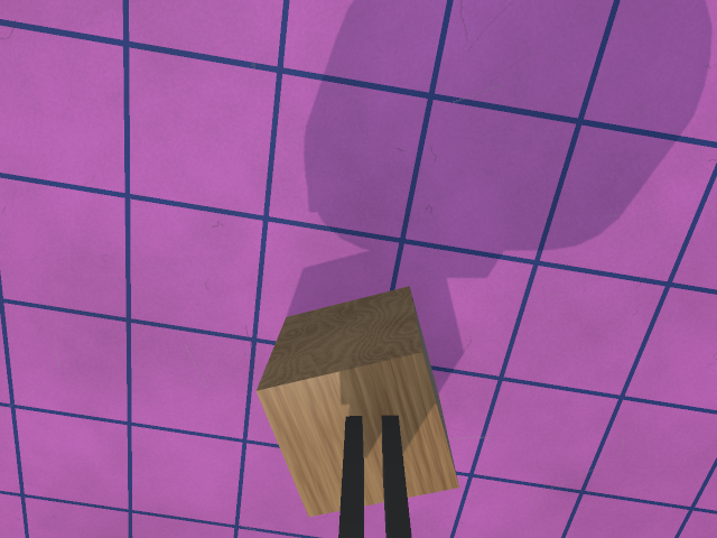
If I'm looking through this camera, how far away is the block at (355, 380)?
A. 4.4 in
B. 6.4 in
A. 4.4 in
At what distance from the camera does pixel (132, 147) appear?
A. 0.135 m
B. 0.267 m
A. 0.135 m
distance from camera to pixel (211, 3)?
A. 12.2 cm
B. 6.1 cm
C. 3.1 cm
A. 12.2 cm
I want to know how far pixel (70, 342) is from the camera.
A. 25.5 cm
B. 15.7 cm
B. 15.7 cm
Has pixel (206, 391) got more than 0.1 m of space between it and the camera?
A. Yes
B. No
A. Yes
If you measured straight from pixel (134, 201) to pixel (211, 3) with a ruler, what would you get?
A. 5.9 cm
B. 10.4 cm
A. 5.9 cm
